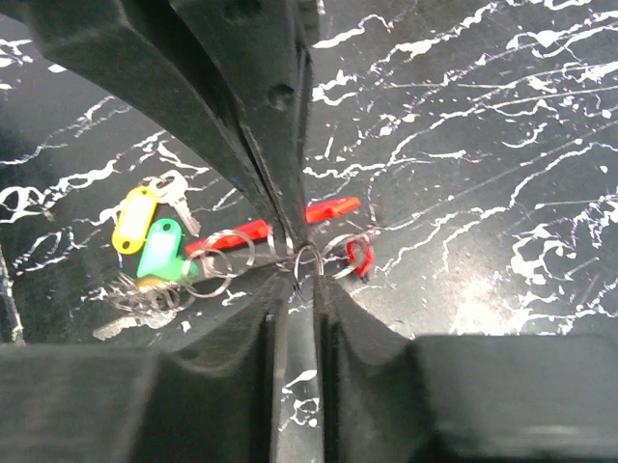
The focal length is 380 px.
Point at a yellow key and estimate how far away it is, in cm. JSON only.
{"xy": [140, 202], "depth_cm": 26.1}
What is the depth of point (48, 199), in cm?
26.7
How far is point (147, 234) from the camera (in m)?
0.26
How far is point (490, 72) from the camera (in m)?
0.30
